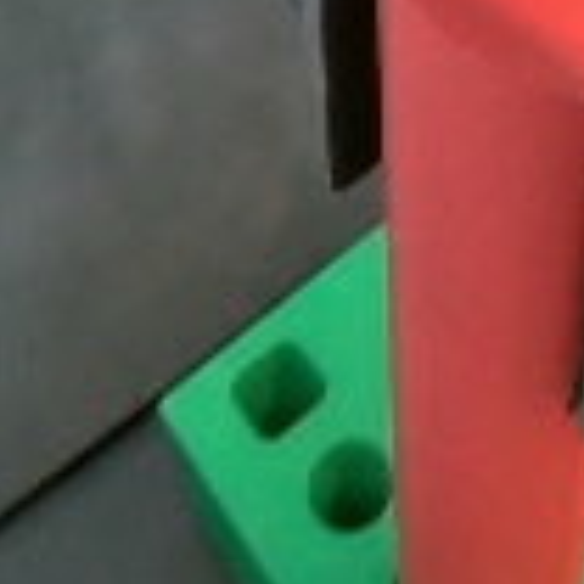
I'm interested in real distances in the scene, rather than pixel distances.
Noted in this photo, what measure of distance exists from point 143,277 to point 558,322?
247 mm

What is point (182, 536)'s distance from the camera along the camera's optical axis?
32.6 cm

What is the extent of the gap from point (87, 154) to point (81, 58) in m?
0.03

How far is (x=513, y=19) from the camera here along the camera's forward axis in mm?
122

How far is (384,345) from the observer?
0.29 meters

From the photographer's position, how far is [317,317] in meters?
0.31

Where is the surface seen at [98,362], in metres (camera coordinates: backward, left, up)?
(-0.355, 0.074, -0.021)

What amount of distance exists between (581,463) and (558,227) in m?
0.05

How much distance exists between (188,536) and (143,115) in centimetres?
12.5

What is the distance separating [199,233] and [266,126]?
4.4cm

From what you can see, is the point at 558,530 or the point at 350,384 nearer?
the point at 558,530

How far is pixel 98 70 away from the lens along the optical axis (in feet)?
1.17

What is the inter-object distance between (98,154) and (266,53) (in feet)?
0.25

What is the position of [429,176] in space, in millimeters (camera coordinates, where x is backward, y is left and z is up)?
(-133, -21, 13)

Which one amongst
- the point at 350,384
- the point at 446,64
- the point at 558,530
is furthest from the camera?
the point at 350,384

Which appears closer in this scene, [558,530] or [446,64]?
[446,64]

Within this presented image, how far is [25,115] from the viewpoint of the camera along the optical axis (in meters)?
0.35

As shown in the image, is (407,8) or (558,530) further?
(558,530)

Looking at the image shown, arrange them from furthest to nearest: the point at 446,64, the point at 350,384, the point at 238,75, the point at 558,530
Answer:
the point at 238,75 → the point at 350,384 → the point at 558,530 → the point at 446,64

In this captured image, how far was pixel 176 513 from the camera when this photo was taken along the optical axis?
1.092 feet

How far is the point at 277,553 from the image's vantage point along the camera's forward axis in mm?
257

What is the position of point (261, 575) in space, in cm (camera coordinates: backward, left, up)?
(-26.3, 0.9, -6.4)

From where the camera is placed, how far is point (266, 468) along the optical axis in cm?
27.5
